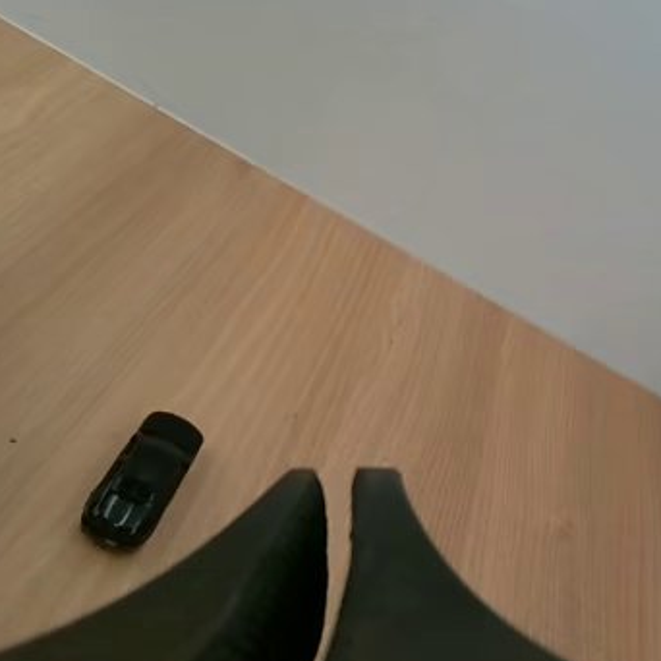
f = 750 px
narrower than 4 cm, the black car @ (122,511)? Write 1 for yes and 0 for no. 1
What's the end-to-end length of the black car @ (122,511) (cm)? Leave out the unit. 6.3
